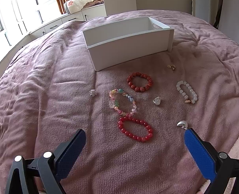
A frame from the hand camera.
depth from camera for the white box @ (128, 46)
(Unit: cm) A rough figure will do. Approximately 36 cm
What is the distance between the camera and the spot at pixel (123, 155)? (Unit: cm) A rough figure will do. Approximately 23 cm
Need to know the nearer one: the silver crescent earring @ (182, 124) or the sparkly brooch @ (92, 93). The silver crescent earring
